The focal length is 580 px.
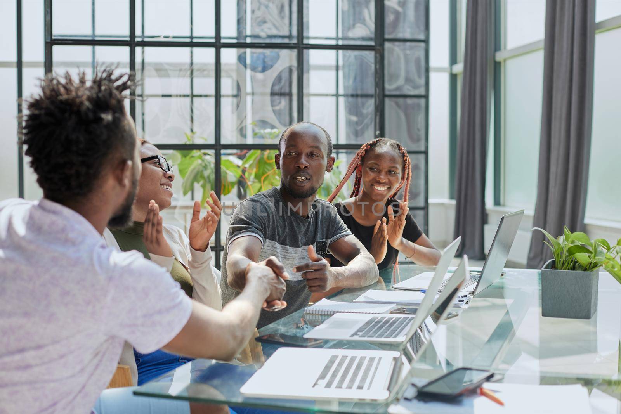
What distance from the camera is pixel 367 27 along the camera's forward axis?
13.5ft

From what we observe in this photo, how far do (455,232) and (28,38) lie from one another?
183 inches

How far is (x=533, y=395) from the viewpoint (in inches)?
40.9

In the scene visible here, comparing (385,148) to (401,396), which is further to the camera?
(385,148)

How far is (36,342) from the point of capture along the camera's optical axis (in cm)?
84

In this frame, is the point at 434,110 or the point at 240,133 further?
the point at 434,110

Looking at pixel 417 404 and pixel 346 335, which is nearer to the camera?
pixel 417 404

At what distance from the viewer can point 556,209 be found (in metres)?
4.84

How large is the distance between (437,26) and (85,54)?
4.50 m

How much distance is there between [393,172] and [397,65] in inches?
95.4

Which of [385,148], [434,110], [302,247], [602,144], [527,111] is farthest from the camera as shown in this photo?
[434,110]

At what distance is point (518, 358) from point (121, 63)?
3.37 meters

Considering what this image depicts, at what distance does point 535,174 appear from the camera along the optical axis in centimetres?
580

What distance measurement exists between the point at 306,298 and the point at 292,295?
88 millimetres

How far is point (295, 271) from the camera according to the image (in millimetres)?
1522

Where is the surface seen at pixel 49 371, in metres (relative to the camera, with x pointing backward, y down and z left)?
(-0.85, 0.24, 0.38)

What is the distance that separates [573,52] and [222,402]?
456 centimetres

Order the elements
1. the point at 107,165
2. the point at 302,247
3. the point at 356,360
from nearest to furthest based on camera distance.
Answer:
the point at 107,165 < the point at 356,360 < the point at 302,247

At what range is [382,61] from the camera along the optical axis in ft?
13.5

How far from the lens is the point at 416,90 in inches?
189

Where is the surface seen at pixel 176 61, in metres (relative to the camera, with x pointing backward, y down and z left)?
(-3.94, -0.99, 0.91)

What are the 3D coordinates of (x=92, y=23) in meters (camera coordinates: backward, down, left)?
(-3.81, -1.20, 1.42)

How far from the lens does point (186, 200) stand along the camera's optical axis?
157 inches
